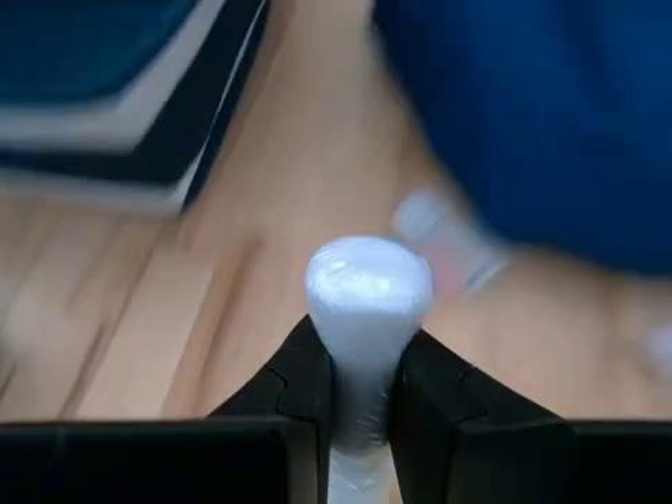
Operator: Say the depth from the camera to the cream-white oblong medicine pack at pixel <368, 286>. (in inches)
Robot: about 3.1 inches
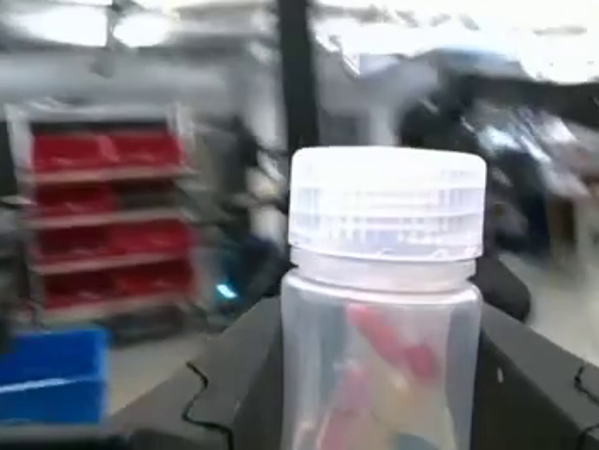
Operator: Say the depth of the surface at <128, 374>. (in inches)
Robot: about 128.9 inches
